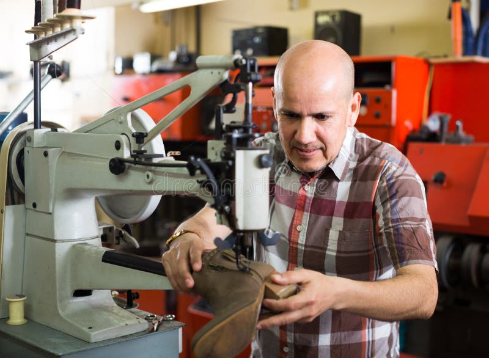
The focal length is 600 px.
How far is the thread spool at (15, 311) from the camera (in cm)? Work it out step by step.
Endpoints: (16, 294), (16, 325)
True span ≈ 7.1 cm
Span in the image = 325 - 294 = 31 px
Distance = focal length * true span / span in the image = 600 * 7.1 / 31 = 137.4 cm
